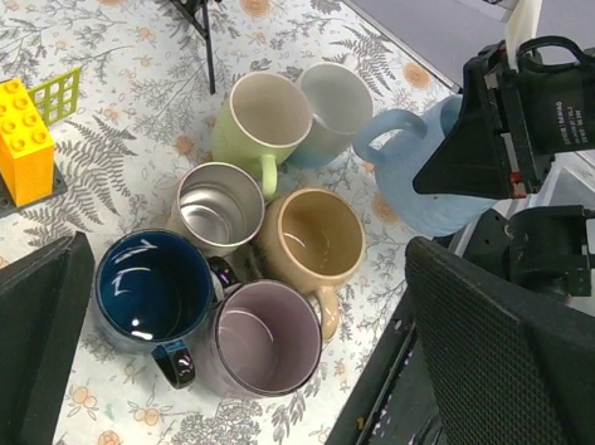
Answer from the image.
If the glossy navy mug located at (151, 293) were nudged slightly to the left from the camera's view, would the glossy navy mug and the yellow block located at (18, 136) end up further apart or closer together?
closer together
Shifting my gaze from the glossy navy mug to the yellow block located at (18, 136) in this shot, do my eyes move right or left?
left
